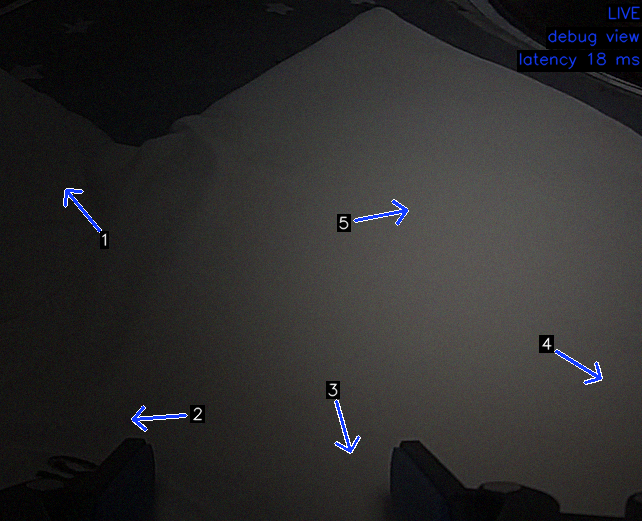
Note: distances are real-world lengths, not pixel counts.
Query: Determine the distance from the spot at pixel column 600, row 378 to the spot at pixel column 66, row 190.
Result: My estimate is 0.206 m.
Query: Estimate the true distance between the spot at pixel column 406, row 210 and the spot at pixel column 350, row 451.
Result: Roughly 0.112 m.
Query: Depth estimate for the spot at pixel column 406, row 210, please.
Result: The depth is 0.267 m.
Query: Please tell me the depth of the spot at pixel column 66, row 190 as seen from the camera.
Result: Approximately 0.254 m.
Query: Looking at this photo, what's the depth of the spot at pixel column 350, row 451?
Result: I'd say 0.185 m.
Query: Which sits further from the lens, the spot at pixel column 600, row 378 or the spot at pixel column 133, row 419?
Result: The more distant is the spot at pixel column 600, row 378.
